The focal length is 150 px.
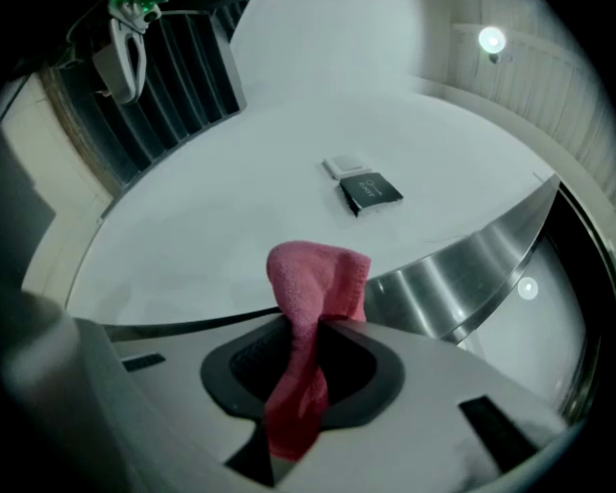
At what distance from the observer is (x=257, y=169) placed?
0.33 m

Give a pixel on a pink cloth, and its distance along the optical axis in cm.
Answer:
(313, 286), 10.6 cm

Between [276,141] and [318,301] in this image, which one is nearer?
[318,301]

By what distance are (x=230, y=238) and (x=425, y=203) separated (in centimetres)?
32.6

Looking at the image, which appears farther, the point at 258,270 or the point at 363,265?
the point at 258,270

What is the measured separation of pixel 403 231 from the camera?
192 mm

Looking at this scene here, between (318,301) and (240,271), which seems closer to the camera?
(318,301)

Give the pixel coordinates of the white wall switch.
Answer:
[343, 166]

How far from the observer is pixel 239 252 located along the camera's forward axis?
215 mm

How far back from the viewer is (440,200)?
0.685ft

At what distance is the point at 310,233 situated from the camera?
0.699 ft

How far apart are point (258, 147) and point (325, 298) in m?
0.48

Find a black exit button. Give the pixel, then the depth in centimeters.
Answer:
(373, 191), 23.3 centimeters

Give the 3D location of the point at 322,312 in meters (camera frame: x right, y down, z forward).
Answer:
(0.010, 0.047, 0.105)

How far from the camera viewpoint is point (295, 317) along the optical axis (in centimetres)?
9.8

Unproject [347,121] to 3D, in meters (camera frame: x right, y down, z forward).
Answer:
(0.139, -0.432, 0.424)

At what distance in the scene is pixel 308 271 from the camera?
0.359 ft

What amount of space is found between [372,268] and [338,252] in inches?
3.27

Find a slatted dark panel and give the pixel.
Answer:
(173, 76)

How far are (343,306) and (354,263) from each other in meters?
0.03

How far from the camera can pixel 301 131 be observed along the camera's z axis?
0.42 meters
